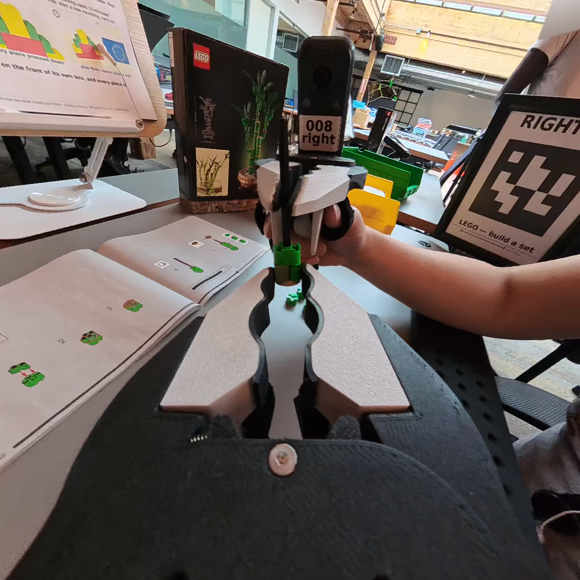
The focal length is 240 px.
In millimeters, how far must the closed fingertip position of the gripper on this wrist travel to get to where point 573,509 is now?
325

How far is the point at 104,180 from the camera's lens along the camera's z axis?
515 millimetres

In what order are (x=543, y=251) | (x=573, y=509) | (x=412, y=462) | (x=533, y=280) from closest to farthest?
1. (x=412, y=462)
2. (x=573, y=509)
3. (x=533, y=280)
4. (x=543, y=251)

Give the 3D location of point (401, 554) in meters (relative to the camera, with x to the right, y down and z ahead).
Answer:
(0.018, 0.042, 0.039)

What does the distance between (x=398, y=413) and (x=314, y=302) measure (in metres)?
0.05

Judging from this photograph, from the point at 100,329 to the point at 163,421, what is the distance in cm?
23.9

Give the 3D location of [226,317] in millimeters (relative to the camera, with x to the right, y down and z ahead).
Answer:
(-25, 11, 94)

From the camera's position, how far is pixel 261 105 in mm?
449

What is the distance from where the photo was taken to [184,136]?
41.2cm

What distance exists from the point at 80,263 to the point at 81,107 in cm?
20.8

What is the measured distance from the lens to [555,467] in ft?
0.84

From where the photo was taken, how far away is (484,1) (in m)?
3.85

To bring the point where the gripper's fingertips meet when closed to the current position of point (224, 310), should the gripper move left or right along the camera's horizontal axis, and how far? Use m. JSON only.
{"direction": "left", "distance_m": 0.026}

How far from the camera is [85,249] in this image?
33.4 cm

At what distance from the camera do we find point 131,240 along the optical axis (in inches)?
14.21

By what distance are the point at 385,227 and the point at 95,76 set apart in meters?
0.55

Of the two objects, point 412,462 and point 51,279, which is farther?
point 51,279

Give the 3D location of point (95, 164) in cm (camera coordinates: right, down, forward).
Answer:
(-34.2, -22.0, 42.8)

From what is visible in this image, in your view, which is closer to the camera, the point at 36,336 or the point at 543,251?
the point at 36,336

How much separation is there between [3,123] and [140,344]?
27.6 centimetres

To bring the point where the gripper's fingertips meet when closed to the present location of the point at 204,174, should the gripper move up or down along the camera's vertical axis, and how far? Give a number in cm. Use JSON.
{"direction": "up", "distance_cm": 20.2}

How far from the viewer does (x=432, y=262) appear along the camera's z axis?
318 millimetres

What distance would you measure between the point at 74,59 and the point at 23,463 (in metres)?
0.44

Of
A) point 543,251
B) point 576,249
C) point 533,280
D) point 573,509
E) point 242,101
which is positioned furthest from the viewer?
point 576,249

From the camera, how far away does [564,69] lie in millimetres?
799

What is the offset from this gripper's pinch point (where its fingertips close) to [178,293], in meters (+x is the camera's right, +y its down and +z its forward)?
(-0.138, 0.019, 0.149)

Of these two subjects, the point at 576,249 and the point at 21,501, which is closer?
the point at 21,501
